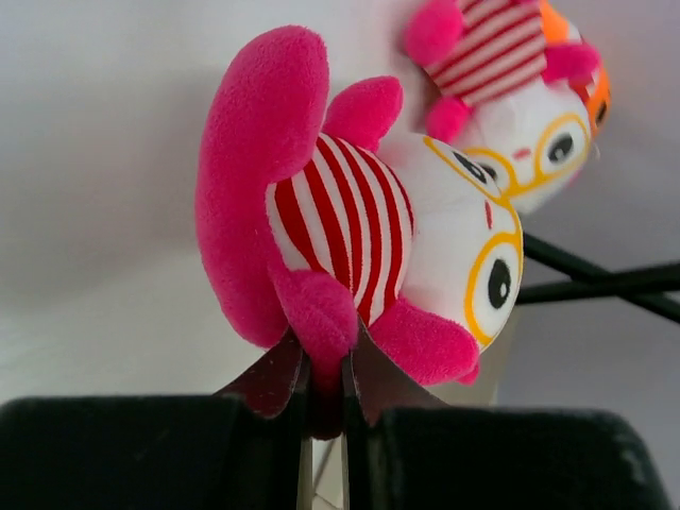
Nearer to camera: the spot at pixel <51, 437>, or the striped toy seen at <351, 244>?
The spot at pixel <51, 437>
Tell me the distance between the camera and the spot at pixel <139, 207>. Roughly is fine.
185 mm
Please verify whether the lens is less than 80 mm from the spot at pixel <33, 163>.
Nope
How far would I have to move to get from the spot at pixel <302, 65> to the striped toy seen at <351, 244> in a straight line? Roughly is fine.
52 mm
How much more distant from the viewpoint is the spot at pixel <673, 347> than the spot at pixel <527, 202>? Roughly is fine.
114 mm
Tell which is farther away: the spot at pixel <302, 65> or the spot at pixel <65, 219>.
The spot at pixel <65, 219>
